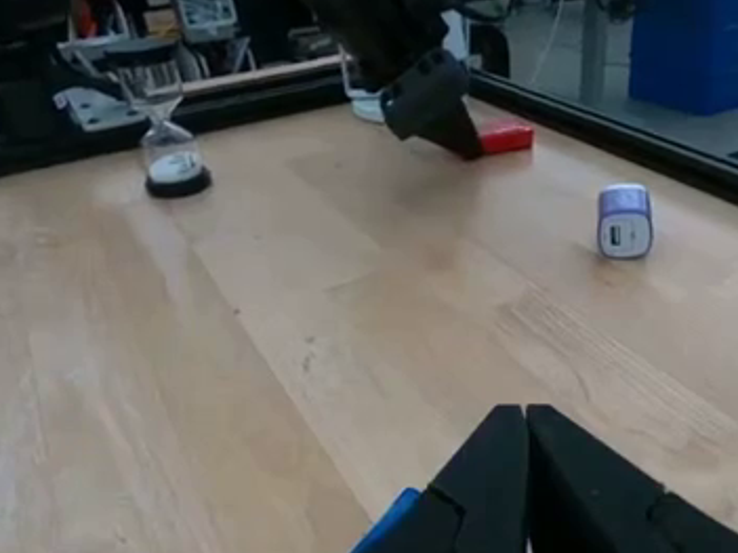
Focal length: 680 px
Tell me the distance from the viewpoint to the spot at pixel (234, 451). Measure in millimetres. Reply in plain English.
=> The distance from the camera to the spot at pixel (234, 451) is 273 millimetres.
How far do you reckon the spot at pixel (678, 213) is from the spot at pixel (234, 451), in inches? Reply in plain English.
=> The distance from the spot at pixel (678, 213) to the spot at pixel (234, 451) is 11.7 inches.
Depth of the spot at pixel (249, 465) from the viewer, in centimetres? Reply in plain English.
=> The camera sees the spot at pixel (249, 465) at a depth of 26.5 centimetres.
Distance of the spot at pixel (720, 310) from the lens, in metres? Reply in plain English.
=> The spot at pixel (720, 310) sits 0.315 metres from the camera.
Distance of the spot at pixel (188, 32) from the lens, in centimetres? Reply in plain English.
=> Along the camera's viewing axis, the spot at pixel (188, 32) is 202.2 centimetres out.
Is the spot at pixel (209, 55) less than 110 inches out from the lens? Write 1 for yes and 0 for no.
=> 1
